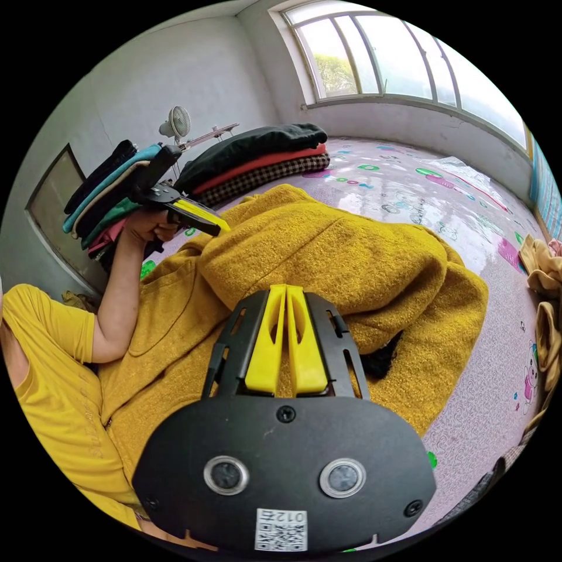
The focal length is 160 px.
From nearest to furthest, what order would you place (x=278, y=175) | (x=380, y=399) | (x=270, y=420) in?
1. (x=270, y=420)
2. (x=380, y=399)
3. (x=278, y=175)

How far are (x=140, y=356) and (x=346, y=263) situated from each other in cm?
34.9

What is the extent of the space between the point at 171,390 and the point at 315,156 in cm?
78.1

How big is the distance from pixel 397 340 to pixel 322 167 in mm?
661

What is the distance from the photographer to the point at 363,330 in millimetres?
132

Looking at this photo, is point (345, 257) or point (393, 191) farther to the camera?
point (393, 191)

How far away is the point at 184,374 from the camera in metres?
0.18

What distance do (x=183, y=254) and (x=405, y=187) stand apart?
2.153 ft

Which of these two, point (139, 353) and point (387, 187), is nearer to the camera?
point (139, 353)

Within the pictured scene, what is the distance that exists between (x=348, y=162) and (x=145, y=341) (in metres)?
0.93

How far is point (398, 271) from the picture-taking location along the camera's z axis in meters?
0.13

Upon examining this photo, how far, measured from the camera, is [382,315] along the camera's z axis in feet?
0.43

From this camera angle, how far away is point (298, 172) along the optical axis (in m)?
0.56

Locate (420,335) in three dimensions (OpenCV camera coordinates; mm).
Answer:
(142, 50, 126)

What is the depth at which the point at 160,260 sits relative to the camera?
0.40 metres

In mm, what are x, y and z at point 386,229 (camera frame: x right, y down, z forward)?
(130, -70, 171)

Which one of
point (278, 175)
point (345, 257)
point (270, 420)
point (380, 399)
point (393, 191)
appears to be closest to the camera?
point (270, 420)

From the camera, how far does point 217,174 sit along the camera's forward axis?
1.582 ft

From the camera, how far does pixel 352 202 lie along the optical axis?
359 millimetres

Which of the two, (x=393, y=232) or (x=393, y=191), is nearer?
(x=393, y=232)

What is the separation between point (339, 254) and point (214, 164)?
0.53 metres

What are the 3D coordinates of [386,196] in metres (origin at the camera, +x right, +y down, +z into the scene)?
(0.285, -0.241, 0.348)

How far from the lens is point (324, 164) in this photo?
52.6 centimetres
